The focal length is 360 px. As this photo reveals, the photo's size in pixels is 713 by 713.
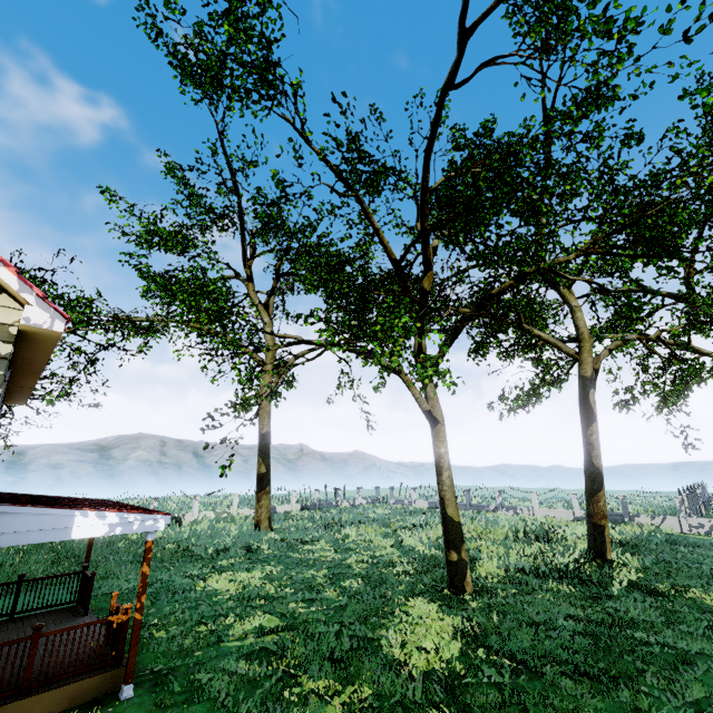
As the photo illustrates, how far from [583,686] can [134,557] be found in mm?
18619

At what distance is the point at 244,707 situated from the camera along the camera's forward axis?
6398mm

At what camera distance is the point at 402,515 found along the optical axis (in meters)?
32.4

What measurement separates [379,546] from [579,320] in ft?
53.6

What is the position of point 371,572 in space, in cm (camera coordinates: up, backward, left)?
(-910, -1505, -64)

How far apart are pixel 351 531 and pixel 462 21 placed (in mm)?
25807

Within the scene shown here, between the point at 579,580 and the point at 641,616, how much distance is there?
3319 millimetres

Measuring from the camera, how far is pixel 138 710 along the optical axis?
641cm

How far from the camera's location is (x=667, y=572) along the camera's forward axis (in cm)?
1452

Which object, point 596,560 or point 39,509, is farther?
point 596,560

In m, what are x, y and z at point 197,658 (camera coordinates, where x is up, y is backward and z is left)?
(-6.91, -8.15, 3.63)

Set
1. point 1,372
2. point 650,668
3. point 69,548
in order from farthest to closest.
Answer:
point 69,548, point 650,668, point 1,372

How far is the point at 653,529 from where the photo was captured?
76.5ft

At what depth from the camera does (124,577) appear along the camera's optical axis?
1428cm

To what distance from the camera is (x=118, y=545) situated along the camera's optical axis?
790 inches

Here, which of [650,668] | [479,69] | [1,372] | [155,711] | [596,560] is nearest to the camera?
[1,372]

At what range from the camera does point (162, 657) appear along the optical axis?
7.90 m

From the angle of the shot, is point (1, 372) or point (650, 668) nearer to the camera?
point (1, 372)

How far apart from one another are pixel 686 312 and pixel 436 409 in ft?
78.4

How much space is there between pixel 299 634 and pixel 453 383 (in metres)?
7.61

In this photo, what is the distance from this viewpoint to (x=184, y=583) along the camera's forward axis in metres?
13.7

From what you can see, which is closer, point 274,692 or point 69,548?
point 274,692

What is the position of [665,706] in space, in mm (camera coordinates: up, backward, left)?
(-6300, -6410, -5559)
